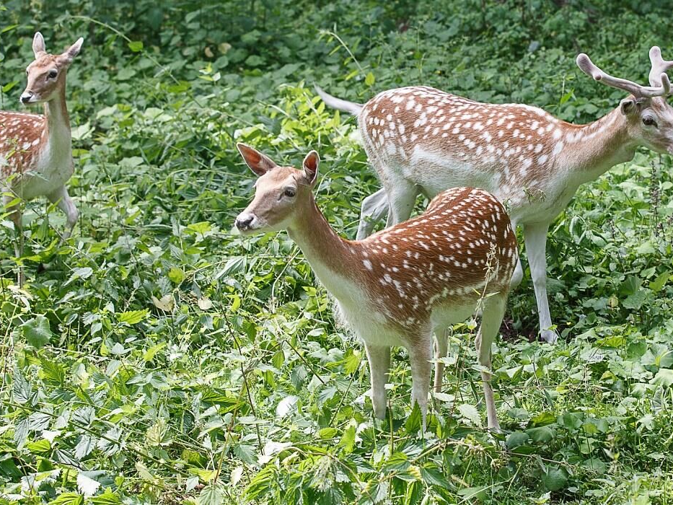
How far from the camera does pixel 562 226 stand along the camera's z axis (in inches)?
277

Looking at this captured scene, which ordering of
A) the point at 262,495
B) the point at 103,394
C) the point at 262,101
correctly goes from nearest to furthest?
the point at 262,495 → the point at 103,394 → the point at 262,101

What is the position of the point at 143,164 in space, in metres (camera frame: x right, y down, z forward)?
(-1.58, -0.72, 8.83)

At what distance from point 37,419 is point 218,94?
18.1 ft

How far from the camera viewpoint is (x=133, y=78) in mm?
10744

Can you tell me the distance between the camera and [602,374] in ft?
18.5

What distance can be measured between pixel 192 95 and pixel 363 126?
2732 millimetres

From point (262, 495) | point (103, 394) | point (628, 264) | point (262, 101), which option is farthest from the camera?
point (262, 101)

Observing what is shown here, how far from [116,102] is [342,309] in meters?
6.11

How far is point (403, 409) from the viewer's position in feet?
17.1

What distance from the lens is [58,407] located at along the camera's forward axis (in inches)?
185

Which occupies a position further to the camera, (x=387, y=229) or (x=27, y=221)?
(x=27, y=221)

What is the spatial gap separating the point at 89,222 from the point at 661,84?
154 inches

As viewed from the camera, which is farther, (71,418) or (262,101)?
(262,101)

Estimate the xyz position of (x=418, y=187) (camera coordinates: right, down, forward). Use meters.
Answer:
(0.53, -0.42, 6.96)

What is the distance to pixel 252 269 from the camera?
22.4ft

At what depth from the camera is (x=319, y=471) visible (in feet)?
12.0

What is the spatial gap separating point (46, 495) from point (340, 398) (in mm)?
1400

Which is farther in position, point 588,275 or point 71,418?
point 588,275

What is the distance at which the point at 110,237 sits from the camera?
7.36 meters

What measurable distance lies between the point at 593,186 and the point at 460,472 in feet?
12.7

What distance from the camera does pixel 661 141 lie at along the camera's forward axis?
6279 mm

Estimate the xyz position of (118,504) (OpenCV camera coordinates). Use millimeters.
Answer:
(-853, 987, 4217)
